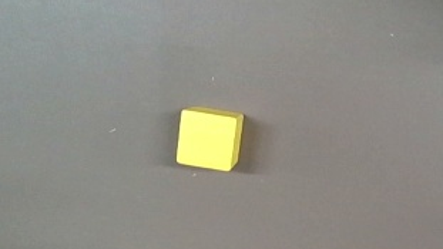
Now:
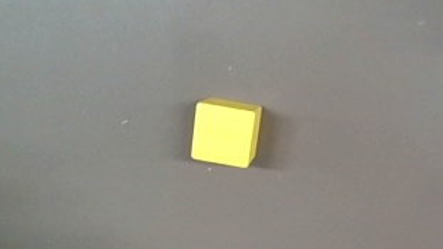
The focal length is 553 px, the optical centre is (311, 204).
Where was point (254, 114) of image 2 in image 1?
[236, 120]
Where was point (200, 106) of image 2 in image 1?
[184, 113]
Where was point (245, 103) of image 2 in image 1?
[228, 110]
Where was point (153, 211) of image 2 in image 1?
[140, 216]
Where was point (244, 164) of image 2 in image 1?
[227, 168]
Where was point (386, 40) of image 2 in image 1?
[360, 51]
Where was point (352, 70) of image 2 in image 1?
[328, 79]
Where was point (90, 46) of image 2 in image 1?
[80, 58]
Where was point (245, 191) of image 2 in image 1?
[229, 195]
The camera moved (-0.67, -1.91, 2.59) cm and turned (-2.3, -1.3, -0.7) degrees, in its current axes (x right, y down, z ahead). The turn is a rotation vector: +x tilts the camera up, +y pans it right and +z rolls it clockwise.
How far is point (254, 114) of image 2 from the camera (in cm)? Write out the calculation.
Same point in image 1: (236, 120)
Lens distortion: small
Without the rotation = (236, 120) rotated by (2.3, 1.3, 0.7) degrees = (249, 97)
Shift in y = 97 - 114 = -17 px
Pixels from centre = 97 - 204 = -107 px
Depth = (focal length * move down - pixels from centre * move ahead) / shift = (553 * (-1.91) - (-107) * 2.59) / (-17) = (-1056.23 - (-277.13)) / (-17) = -779.1 / (-17) = 45.8 cm
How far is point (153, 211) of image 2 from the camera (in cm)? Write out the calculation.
Same point in image 1: (140, 216)
Lens distortion: small
Without the rotation = (140, 216) rotated by (2.3, 1.3, 0.7) degrees = (154, 192)
Shift in y = 192 - 211 = -19 px
Pixels from centre = 192 - 204 = -12 px
Depth = (focal length * move down - pixels from centre * move ahead) / shift = (553 * (-1.91) - (-12) * 2.59) / (-19) = (-1056.23 - (-31.08)) / (-19) = -1025.15 / (-19) = 54.0 cm
